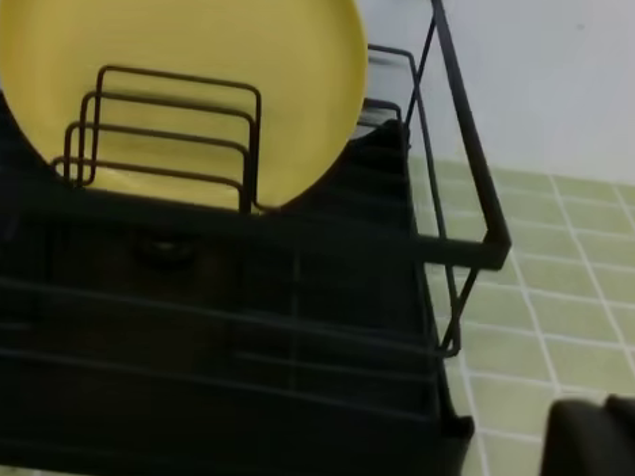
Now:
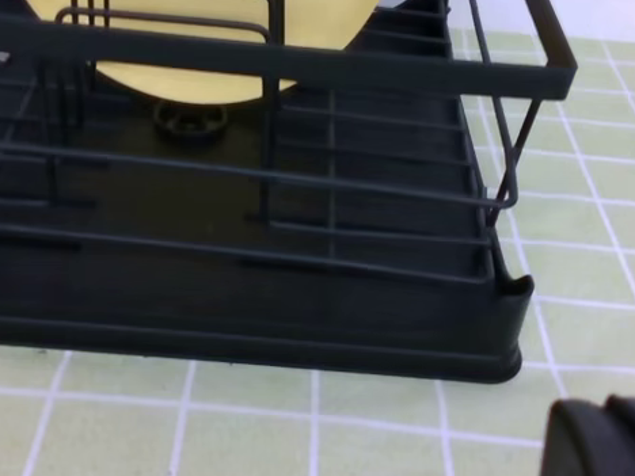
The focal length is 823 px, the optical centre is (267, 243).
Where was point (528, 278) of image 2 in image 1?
[470, 420]
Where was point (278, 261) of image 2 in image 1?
[241, 388]
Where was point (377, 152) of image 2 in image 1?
[338, 282]
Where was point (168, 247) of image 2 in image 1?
[139, 371]
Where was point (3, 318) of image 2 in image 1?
out of view
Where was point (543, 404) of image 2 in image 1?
out of view
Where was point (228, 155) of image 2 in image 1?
[200, 279]
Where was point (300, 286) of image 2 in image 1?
[260, 414]
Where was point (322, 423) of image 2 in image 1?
out of view
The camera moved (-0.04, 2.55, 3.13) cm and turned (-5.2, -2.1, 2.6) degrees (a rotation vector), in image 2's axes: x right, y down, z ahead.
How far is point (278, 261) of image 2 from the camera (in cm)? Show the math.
Same point in image 1: (241, 388)
Lens distortion: small
Without the rotation = (241, 388) rotated by (5.2, 2.1, -2.6) degrees = (276, 312)
Shift in y = 312 - 261 = 51 px
Pixels from centre = 312 - 243 = 69 px
Depth = (focal length × move down - pixels from centre × move ahead) / shift = (823 × 2.55 - 69 × 3.13) / 51 = (2098.65 - 215.97) / 51 = 1882.68 / 51 = 36.9 cm
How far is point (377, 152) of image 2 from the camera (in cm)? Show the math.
Same point in image 1: (338, 282)
Lens distortion: small
Without the rotation = (338, 282) rotated by (5.2, 2.1, -2.6) degrees = (369, 203)
Shift in y = 203 - 152 = 51 px
Pixels from centre = 203 - 243 = -40 px
Depth = (focal length × move down - pixels from centre × move ahead) / shift = (823 × 2.55 - (-40) × 3.13) / 51 = (2098.65 - (-125.2)) / 51 = 2223.85 / 51 = 43.6 cm
